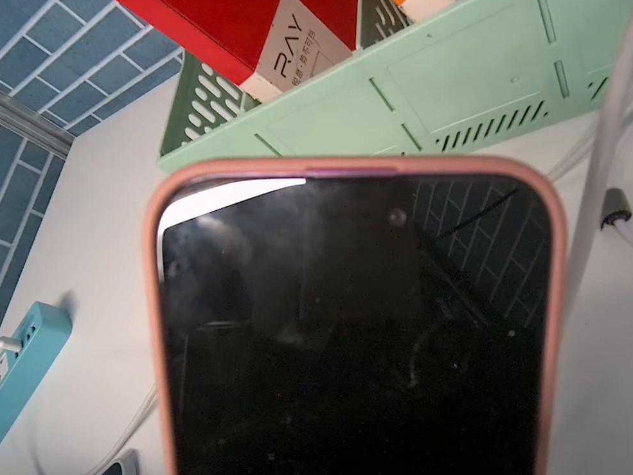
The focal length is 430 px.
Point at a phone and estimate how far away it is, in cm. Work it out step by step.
Location: (357, 290)
Edges: (159, 393), (552, 393)
Size in pixels = 552 - 159 = 393 px
True size: about 7.1 cm
Distance = focal length * true size / size in pixels = 430 * 7.1 / 393 = 7.8 cm
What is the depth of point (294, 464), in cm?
8.0
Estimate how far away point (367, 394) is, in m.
0.08
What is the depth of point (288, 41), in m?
0.26
